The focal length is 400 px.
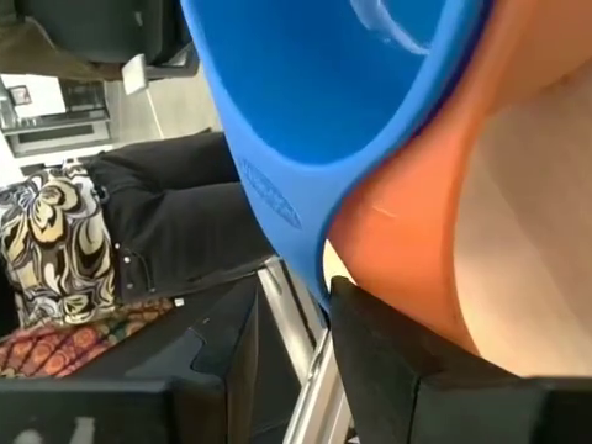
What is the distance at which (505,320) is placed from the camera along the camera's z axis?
0.112 meters

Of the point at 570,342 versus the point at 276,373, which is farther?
the point at 276,373

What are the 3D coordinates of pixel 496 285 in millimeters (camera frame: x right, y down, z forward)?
(53, 17, 112)

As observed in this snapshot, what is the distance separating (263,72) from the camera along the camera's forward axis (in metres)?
0.105

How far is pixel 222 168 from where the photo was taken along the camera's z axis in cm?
84.0

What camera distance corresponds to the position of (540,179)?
3.79 inches

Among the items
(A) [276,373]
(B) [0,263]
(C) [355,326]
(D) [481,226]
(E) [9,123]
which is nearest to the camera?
(C) [355,326]

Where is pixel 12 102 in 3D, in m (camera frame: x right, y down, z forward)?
(-3.789, -1.597, 4.986)

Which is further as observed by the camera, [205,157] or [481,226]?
[205,157]

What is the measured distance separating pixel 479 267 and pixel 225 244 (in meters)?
0.700

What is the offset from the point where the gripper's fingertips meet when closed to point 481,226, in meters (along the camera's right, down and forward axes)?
(0.049, -0.018, 0.002)

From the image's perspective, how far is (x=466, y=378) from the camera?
0.060 metres

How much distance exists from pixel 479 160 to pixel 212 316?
0.079 meters

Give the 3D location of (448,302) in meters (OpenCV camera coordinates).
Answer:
(0.029, 0.016, 0.080)

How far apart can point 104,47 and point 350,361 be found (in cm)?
153.1

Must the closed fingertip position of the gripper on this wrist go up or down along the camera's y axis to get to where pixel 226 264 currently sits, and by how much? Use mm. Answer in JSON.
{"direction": "down", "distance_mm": 68}

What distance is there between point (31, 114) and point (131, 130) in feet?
5.623

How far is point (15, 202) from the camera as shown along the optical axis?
64.4cm

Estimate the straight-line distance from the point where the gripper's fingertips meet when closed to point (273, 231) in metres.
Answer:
0.018

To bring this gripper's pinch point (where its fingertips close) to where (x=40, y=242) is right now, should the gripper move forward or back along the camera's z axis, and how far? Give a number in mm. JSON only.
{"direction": "forward", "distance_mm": 527}

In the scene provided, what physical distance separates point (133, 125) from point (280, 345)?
134.11 inches

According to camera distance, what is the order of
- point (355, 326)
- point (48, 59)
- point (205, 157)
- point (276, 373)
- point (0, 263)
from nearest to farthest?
point (355, 326) < point (0, 263) < point (205, 157) < point (48, 59) < point (276, 373)

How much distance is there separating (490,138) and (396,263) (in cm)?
4.5

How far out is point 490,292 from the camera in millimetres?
114

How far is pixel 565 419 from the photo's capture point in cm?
3.9

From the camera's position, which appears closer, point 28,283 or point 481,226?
point 481,226

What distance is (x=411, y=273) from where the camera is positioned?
8.3 centimetres
